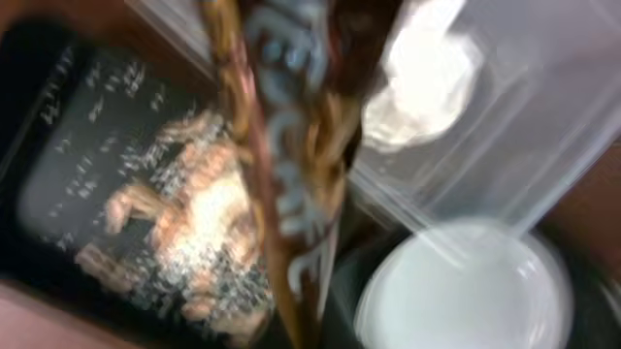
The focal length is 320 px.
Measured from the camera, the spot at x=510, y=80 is 0.281 m away.
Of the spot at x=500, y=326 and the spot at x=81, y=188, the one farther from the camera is the spot at x=500, y=326.
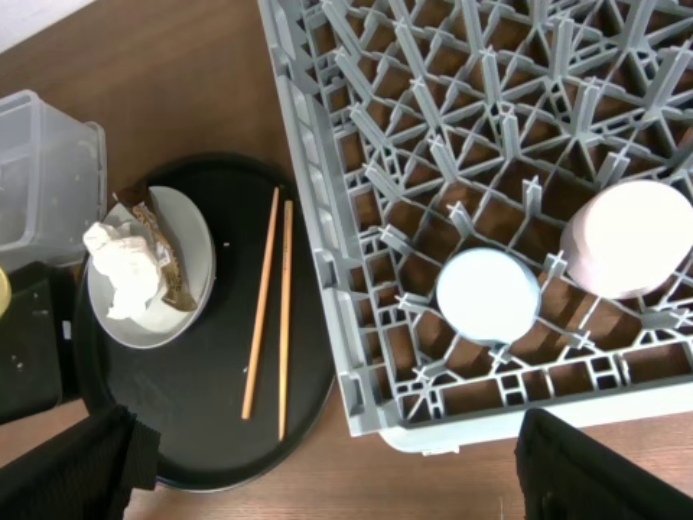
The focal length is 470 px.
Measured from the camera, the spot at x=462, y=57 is 0.440 m away.
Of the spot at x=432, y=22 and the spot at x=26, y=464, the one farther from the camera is the spot at x=432, y=22.
